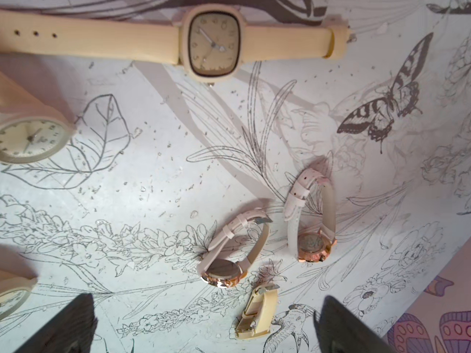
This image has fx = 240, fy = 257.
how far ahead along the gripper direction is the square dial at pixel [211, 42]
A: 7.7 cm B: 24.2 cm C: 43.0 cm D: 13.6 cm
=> A
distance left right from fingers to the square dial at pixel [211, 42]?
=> 0.2 cm right
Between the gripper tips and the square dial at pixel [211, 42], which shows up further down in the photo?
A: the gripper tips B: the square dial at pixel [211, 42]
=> A
